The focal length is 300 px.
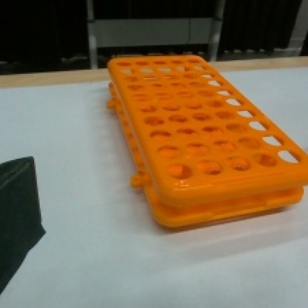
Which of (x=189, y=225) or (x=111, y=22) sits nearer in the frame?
(x=189, y=225)

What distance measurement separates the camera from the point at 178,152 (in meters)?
0.23

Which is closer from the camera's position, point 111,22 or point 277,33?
point 111,22

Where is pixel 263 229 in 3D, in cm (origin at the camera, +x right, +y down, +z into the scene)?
(8.5, 5.9, 23.0)

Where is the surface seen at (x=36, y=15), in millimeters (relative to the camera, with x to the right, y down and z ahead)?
(-604, -709, 1530)

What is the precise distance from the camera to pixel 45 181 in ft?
0.85

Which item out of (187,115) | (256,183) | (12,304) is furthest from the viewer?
(187,115)

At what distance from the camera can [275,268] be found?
202 mm

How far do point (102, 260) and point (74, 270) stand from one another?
0.061ft

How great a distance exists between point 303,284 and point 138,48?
2.21m

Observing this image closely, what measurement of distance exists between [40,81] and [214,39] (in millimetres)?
1552

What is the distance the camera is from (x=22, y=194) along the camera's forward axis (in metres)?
0.08

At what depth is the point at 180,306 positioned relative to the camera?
0.587 feet

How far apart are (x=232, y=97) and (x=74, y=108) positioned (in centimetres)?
18.7

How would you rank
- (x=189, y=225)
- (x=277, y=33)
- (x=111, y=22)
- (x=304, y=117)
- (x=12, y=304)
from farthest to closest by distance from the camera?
(x=277, y=33) → (x=111, y=22) → (x=304, y=117) → (x=189, y=225) → (x=12, y=304)

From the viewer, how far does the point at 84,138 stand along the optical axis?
1.032 feet

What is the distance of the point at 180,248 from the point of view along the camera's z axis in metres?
0.21

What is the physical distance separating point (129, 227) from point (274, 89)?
0.33 meters

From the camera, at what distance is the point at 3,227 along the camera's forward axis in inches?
2.79

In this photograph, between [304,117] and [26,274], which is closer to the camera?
[26,274]

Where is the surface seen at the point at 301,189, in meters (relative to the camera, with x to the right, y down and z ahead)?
(0.115, 0.028, 0.229)

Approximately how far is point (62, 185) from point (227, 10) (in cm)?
229.4

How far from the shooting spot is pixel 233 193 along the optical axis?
202 millimetres
